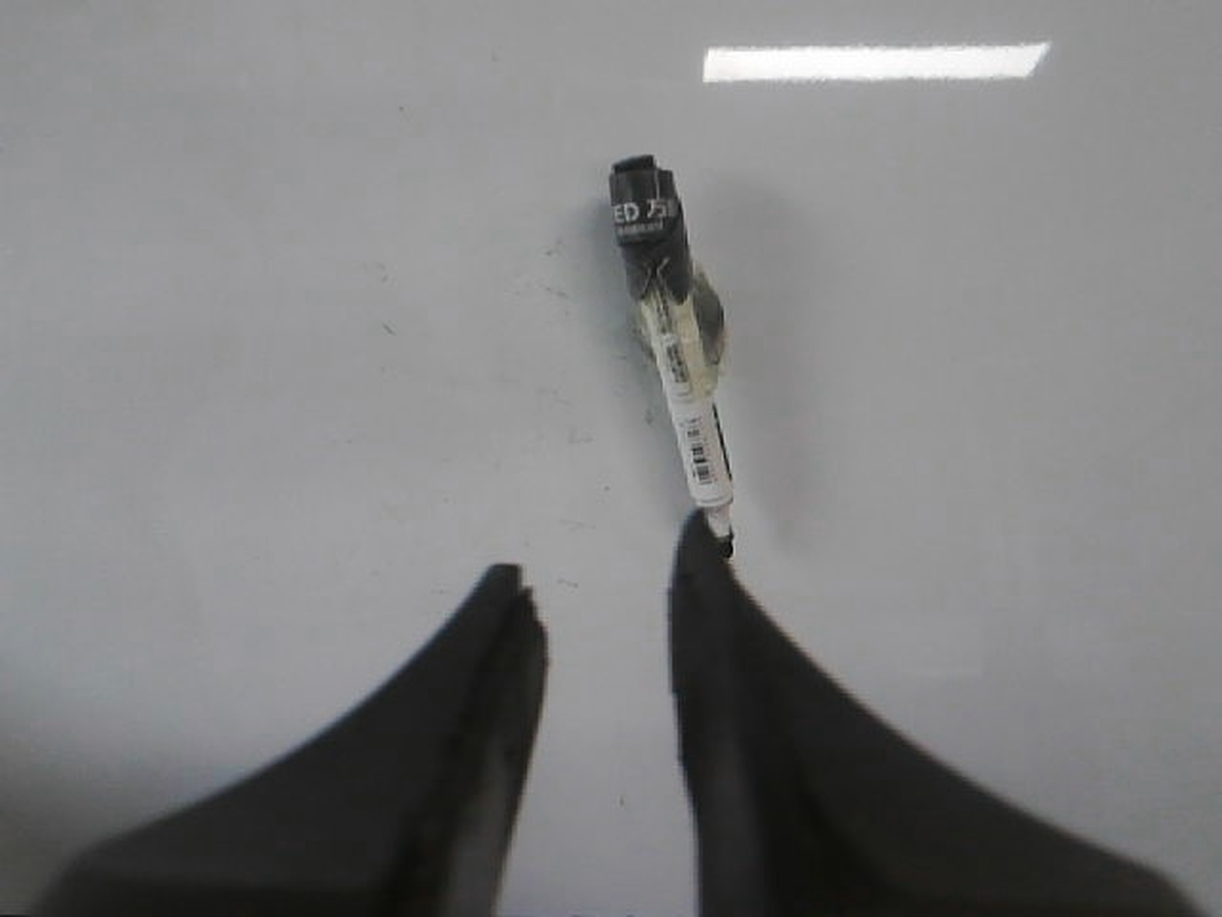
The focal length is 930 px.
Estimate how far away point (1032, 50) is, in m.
0.280
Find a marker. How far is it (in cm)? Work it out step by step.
Pixel: (680, 319)
Opposite edges: (630, 158), (733, 486)
Apparent span = sqrt((733 - 630)^2 + (486 - 158)^2) = 344 px
Actual span: about 11.0 cm
Depth = focal length * actual span / apparent span = 930 * 11.0 / 344 = 29.7 cm
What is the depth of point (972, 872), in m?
0.061
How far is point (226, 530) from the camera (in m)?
0.336
